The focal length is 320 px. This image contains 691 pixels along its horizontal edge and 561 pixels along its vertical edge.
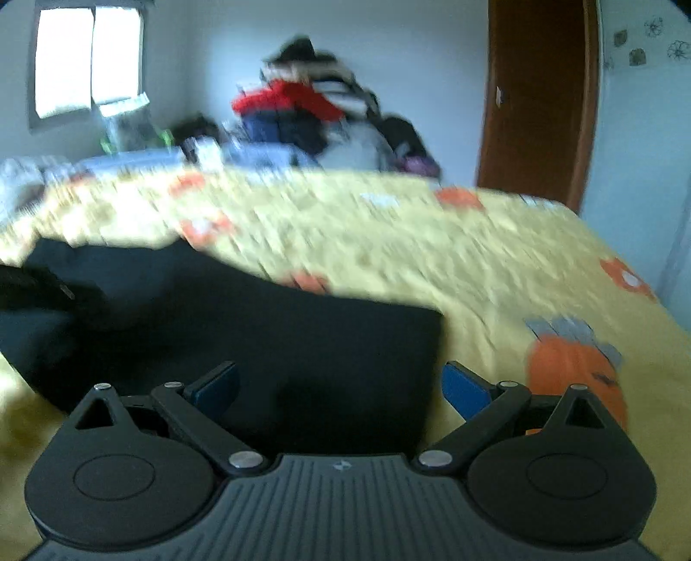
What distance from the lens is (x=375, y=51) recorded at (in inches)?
76.45

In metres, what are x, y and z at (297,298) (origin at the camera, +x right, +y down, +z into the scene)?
(-0.037, 0.008, 0.257)

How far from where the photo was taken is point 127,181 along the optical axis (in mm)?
713

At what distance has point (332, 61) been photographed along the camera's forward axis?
6.494ft

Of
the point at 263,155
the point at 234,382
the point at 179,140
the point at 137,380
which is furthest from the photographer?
the point at 179,140

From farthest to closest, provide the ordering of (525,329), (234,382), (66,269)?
(66,269), (525,329), (234,382)

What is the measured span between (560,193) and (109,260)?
8.692ft

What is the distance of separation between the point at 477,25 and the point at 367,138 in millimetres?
1302

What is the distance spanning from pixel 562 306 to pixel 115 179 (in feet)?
3.384

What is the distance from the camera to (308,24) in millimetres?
1937

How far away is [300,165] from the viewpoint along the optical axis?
1034 mm

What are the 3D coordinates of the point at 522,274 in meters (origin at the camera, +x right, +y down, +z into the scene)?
(0.198, -0.016, 0.319)

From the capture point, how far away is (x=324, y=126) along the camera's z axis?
185.0 centimetres

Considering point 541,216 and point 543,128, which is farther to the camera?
point 543,128

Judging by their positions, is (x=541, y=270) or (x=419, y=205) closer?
(x=541, y=270)

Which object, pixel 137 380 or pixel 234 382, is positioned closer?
pixel 234 382

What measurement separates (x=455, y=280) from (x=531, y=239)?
7.18 inches

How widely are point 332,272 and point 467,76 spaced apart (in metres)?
2.353

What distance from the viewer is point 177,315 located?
22.0 cm

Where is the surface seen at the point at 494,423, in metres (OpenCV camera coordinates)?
(0.037, 0.033, 0.068)

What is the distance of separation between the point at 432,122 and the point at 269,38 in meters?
1.553

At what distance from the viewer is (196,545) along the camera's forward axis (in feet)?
0.103

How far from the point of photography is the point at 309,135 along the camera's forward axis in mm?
1776
